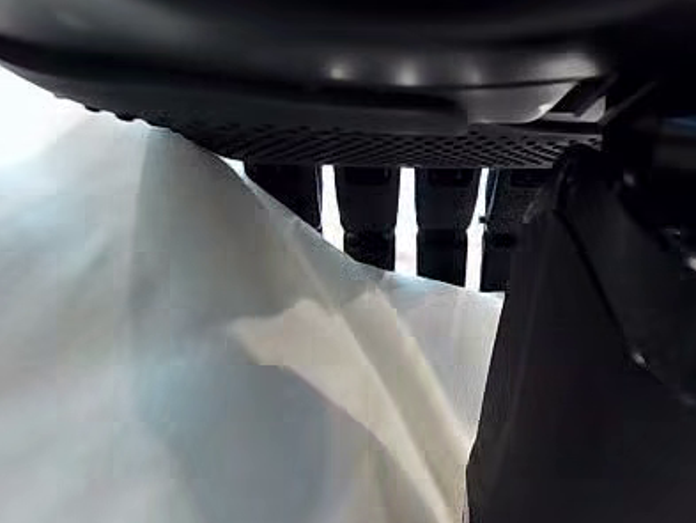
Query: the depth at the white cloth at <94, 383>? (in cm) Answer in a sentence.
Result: In this image, the depth of the white cloth at <94, 383> is roughly 10.9cm.
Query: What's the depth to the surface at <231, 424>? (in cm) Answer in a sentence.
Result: The range from the camera to the surface at <231, 424> is 10.9cm.
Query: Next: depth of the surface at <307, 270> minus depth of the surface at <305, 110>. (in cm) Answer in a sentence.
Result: The front-to-back separation from the surface at <305, 110> back to the surface at <307, 270> is 6.7cm.
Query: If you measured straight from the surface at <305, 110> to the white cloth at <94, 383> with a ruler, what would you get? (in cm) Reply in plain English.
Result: Straight-line distance, the surface at <305, 110> to the white cloth at <94, 383>: 7.5cm.
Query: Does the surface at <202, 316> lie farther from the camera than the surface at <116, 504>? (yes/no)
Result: Yes
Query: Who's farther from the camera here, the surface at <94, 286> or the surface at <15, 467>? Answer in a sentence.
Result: Of the two, the surface at <94, 286> and the surface at <15, 467>, the farther is the surface at <94, 286>.
